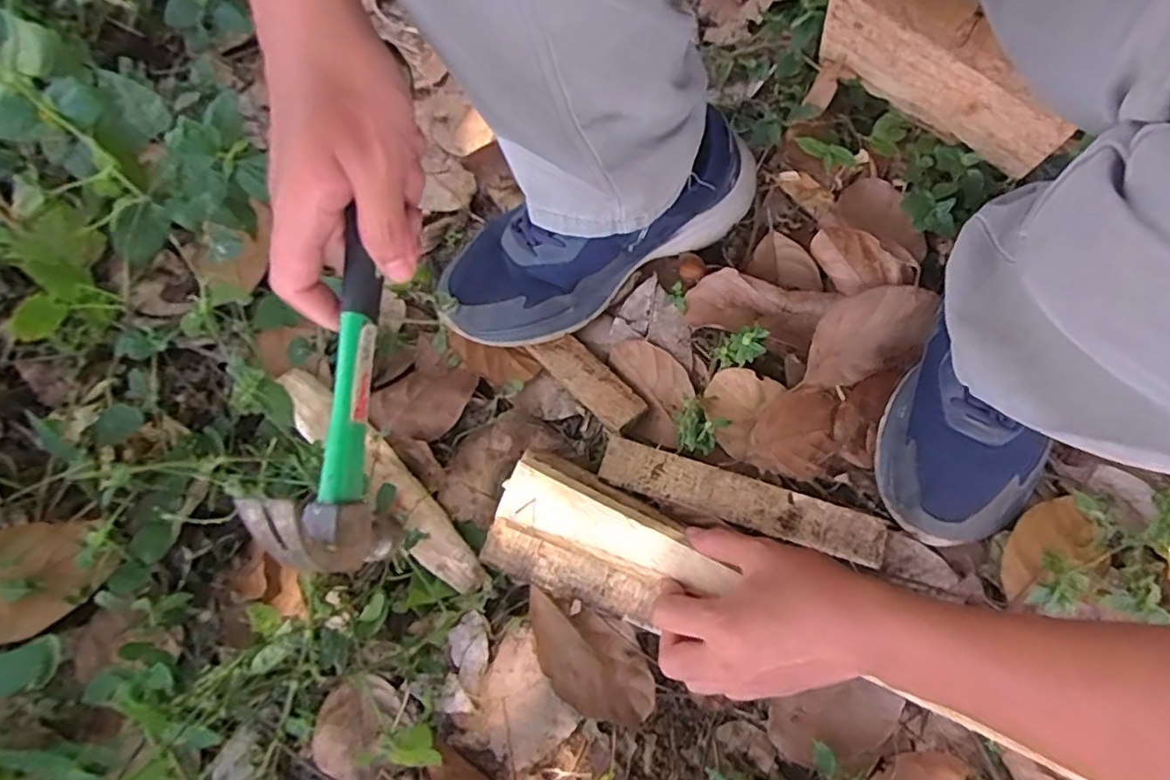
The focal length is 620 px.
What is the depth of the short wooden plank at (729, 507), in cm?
46.4
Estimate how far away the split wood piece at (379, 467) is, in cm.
46.2
